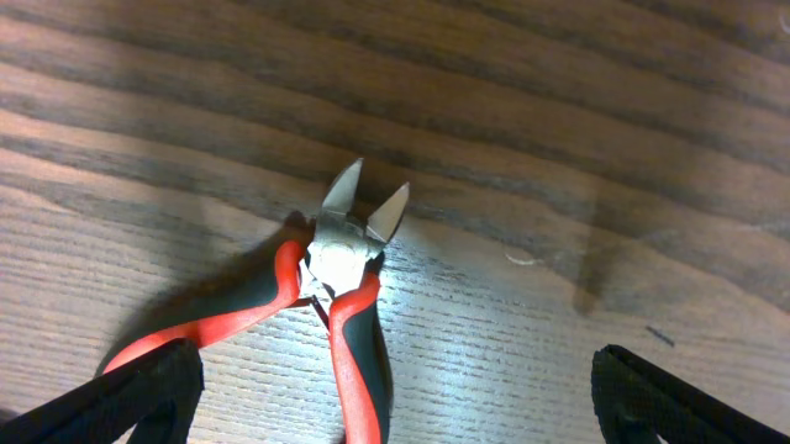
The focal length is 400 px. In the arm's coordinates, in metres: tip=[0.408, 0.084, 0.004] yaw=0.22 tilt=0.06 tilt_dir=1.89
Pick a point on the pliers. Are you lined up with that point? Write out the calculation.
Pliers: at (316, 270)
Spot straight below the gripper: (394, 326)
Gap right in the image ≈ -0.018 m
Gap up in the image ≈ 0.021 m
Image right, in the arm's axes = (cos(yaw), sin(yaw)) = (cos(0.22), sin(0.22)) = (0.976, 0.218)
Image up, in the arm's axes = (-sin(yaw), cos(yaw)) = (-0.218, 0.976)
Move = gap right × image right + gap up × image up = -0.018 × (0.976, 0.218) + 0.021 × (-0.218, 0.976) = (-0.022, 0.017) m
Goal = tip + move = (0.408, 0.084) + (-0.022, 0.017) = (0.386, 0.101) m
Distance to move = √((-0.022)² + 0.017²) = 0.028 m
Lined up (within 0.02 m)? 0.028 ≥ 0.02, so no
